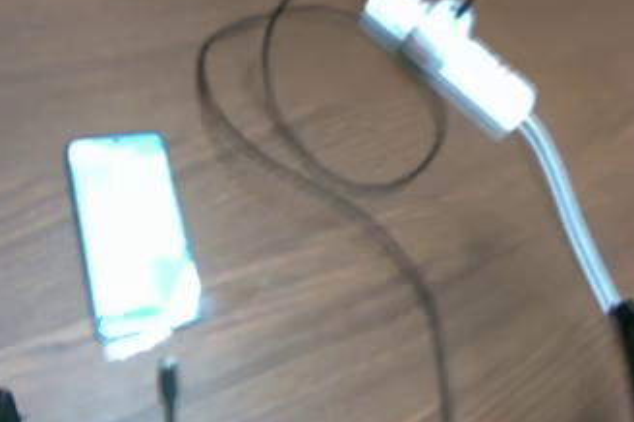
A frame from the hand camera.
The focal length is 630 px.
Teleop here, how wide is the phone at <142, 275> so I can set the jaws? Approximately 75 millimeters.
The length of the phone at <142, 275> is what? Approximately 169 millimeters.
